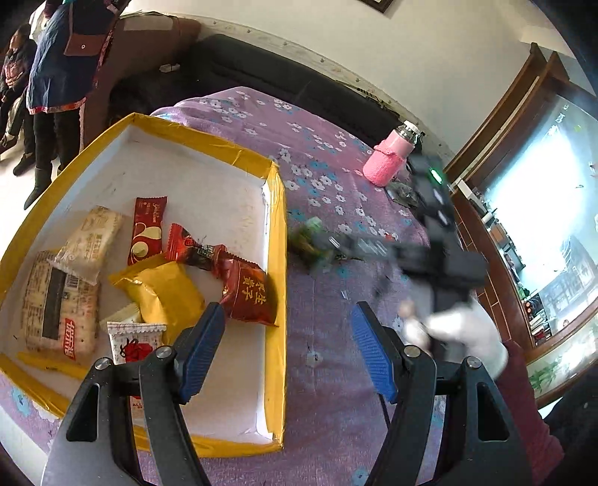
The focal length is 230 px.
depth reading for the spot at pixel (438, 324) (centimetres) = 14.3
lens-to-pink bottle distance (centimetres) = 47.8
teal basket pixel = no teal basket in this image
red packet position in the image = (246, 291)
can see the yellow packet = yes
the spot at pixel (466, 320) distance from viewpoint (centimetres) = 12.5
